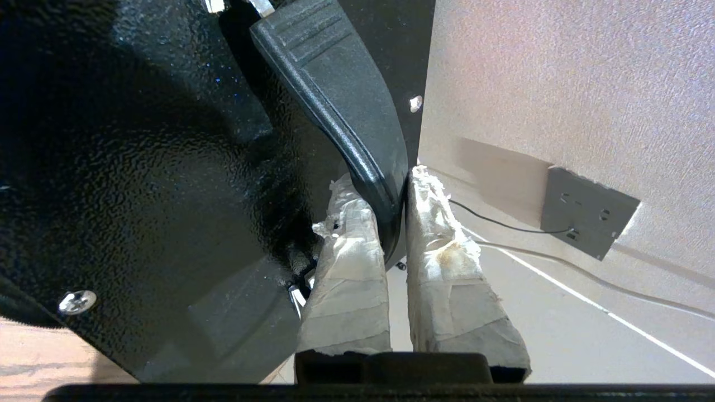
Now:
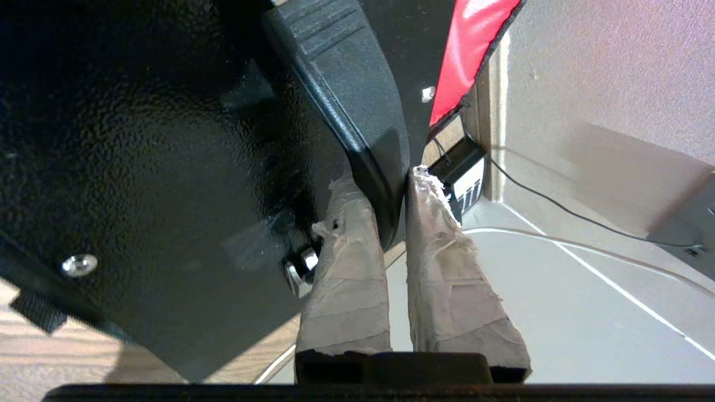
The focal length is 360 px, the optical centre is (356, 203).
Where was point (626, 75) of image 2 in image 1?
[465, 98]
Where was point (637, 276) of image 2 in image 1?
[557, 264]
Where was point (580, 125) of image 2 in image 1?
[458, 140]
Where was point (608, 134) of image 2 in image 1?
[478, 145]
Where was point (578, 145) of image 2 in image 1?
[465, 156]
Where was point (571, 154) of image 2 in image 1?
[464, 164]
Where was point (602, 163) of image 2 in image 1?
[486, 169]
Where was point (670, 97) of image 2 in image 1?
[498, 113]
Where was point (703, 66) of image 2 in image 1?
[504, 88]
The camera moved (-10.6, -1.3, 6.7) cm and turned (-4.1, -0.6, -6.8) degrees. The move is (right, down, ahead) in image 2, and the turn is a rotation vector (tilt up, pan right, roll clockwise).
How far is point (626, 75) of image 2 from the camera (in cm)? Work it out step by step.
Same point in image 1: (465, 98)
Lens distortion: small
Corrected for the turn = (465, 98) rotated by (4.1, 0.6, 6.8) degrees = (485, 83)
Disparity in x = 485 - 626 = -141 px
Pixels from centre = 485 - 356 = 129 px
Depth = (focal length * move right - pixels from centre * move ahead) / disparity = (360 * (-10.6) - 129 * 6.7) / (-141) = (-3816 - 864.3) / (-141) = -4680.3 / (-141) = 33.2 cm
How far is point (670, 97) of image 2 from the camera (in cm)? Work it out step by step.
Same point in image 1: (498, 113)
Lens distortion: too large to triangulate
Estimated depth ~ 30.9 cm
